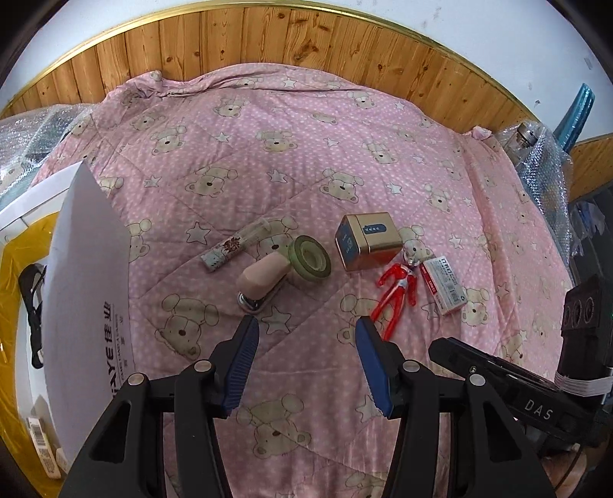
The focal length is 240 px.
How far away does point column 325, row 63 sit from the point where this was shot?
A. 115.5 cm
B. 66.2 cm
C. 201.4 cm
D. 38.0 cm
D
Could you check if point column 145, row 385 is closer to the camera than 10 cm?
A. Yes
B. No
A
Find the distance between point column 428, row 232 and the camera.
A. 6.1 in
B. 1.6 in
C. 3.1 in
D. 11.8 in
D
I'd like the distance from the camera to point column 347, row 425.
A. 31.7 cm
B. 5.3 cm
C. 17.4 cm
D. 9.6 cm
C
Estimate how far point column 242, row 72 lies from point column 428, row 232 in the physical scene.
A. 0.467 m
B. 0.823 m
A
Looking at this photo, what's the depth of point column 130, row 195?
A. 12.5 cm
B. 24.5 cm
B
